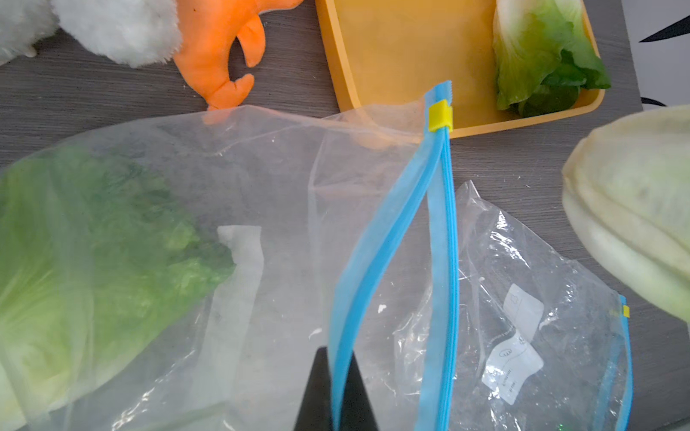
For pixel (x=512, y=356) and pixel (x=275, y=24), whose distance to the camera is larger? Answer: pixel (x=512, y=356)
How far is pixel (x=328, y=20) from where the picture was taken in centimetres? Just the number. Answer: 26.3
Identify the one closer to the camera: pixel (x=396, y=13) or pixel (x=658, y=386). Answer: pixel (x=396, y=13)
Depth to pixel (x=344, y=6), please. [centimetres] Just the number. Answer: 33.0
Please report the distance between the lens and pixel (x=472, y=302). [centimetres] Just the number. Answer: 34.9
